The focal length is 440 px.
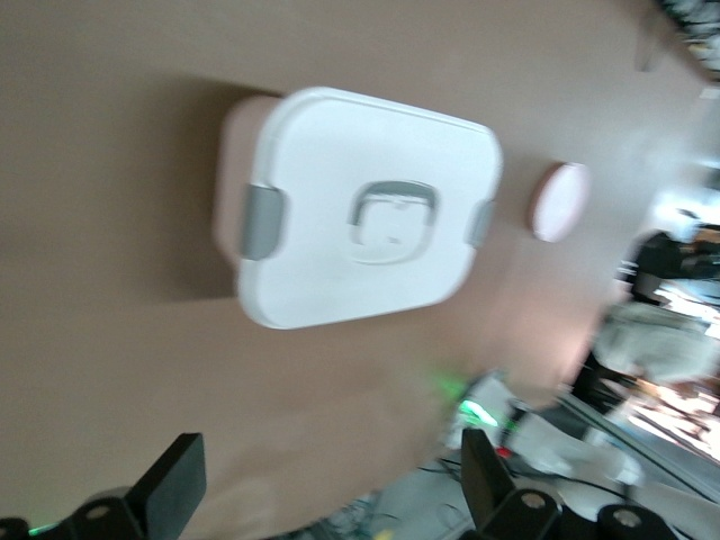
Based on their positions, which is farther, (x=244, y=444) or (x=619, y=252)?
(x=619, y=252)

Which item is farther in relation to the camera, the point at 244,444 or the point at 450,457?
the point at 450,457

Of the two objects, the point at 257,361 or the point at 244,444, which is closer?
the point at 257,361

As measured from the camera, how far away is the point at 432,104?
64.1 cm

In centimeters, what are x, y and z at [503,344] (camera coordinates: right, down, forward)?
(36.8, 18.4, 114.6)

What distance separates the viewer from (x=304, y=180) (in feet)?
1.263

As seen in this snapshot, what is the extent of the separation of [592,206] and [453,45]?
2.327 feet

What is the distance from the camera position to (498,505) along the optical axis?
11.1 centimetres

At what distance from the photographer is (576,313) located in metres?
1.386

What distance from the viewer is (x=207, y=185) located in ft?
1.603

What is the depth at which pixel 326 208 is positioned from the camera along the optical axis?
41.3cm

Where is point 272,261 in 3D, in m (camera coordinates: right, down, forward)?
(-0.083, -0.012, 0.400)

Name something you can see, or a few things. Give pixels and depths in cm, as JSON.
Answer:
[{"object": "box", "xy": [371, 209], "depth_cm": 45.2}, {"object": "pink plate", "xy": [558, 199], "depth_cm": 97.0}]

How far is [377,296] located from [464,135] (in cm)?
20.8

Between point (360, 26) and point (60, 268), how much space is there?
42.8cm

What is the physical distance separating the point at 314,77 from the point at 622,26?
2.384ft

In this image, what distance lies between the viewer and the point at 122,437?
55.4 cm

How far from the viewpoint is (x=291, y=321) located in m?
0.447
